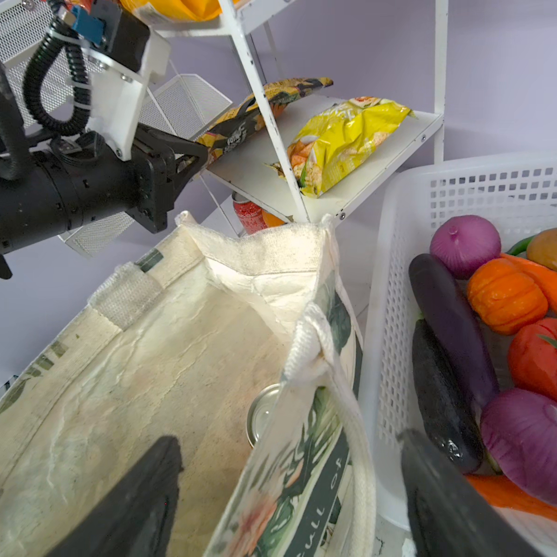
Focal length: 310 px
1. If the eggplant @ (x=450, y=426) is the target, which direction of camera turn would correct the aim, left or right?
Right
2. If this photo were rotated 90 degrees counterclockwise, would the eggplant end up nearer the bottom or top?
Top
